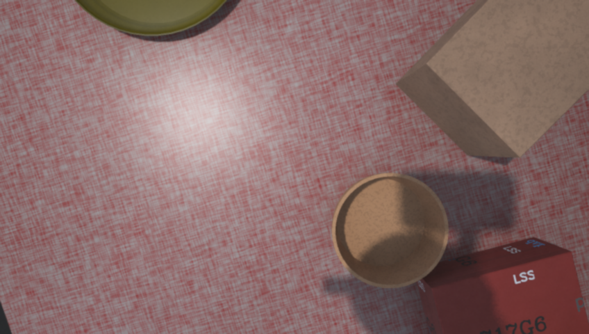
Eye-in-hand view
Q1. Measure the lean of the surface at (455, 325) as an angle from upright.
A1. ~90°.

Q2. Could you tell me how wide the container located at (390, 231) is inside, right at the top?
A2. ~8 cm.

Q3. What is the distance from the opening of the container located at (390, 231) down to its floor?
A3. ~3 cm.

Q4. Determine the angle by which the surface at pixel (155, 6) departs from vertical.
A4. ~90°.

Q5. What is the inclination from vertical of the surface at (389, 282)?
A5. ~7°.

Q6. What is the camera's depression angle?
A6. ~87°.

